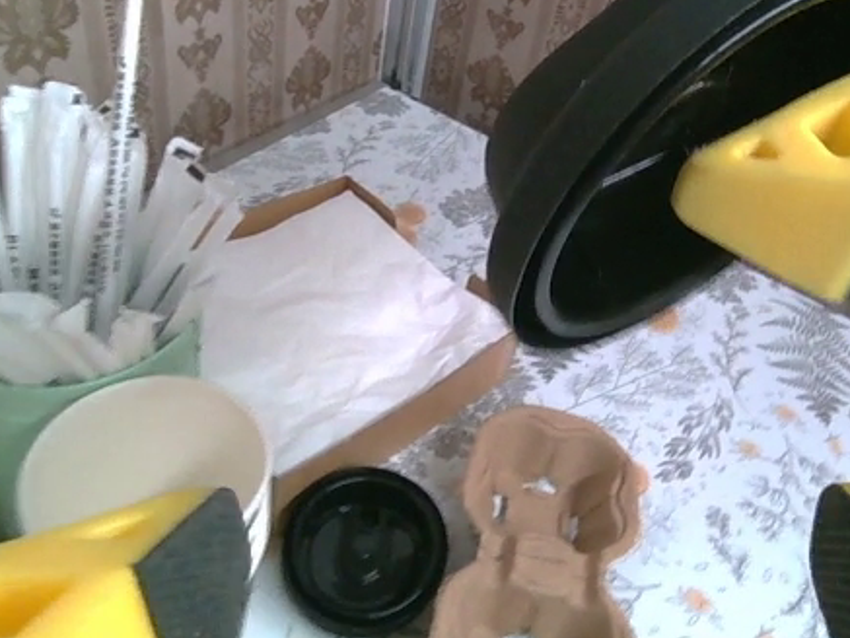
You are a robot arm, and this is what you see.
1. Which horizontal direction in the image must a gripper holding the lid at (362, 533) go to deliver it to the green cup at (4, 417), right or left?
Left.
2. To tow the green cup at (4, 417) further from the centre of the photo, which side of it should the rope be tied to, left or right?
Left.
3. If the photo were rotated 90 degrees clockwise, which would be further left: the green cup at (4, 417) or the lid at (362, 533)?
The lid.
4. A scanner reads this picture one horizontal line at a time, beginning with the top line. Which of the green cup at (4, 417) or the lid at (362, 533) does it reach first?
The green cup.
